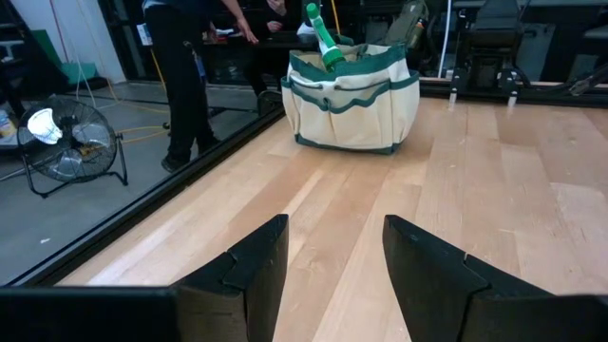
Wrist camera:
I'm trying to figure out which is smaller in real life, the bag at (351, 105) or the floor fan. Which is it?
the bag

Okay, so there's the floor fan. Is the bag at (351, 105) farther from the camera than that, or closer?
closer

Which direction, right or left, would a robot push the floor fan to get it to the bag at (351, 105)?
right

